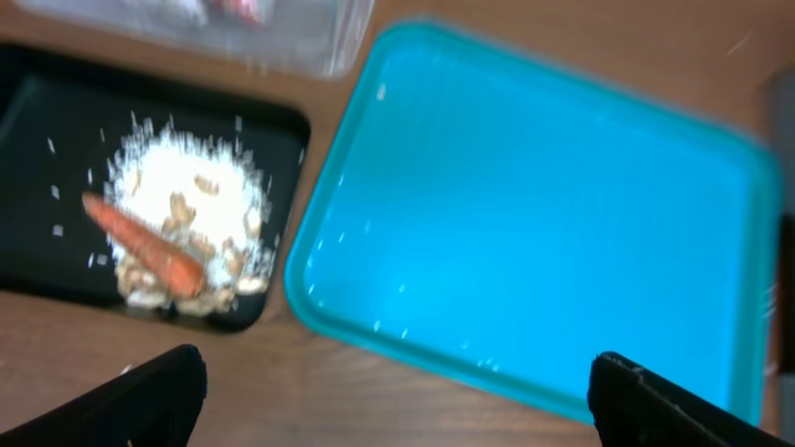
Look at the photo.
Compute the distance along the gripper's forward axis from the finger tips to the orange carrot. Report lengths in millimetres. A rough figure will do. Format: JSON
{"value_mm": 174}
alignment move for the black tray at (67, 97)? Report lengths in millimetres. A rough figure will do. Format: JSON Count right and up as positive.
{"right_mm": -286, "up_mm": 19}
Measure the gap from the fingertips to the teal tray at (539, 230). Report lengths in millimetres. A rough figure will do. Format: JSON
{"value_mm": 299}
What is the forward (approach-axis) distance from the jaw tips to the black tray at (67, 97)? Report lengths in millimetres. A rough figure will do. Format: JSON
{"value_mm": 286}
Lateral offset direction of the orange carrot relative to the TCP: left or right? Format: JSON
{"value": "left"}
